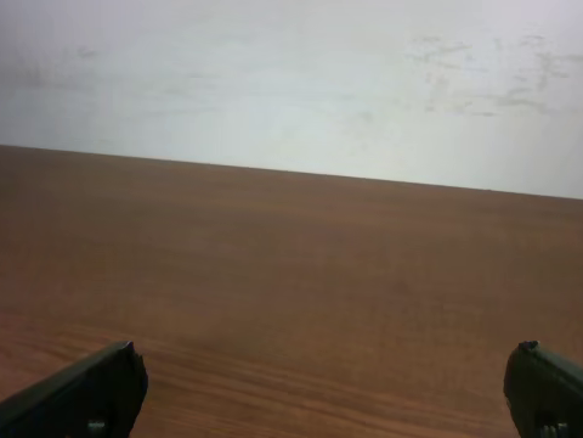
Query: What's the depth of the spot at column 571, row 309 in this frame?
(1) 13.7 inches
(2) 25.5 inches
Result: 1
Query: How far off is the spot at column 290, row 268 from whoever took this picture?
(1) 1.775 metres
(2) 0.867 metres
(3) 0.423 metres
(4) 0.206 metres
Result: 3
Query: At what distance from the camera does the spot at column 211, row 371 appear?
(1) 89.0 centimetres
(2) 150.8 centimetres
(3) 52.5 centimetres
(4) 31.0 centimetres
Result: 4
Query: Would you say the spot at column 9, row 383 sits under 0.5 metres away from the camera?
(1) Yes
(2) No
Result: 1
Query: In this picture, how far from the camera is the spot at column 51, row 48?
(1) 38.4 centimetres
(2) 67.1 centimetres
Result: 2
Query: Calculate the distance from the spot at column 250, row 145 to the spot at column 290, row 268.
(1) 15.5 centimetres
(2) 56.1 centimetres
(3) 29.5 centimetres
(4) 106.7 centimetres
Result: 3
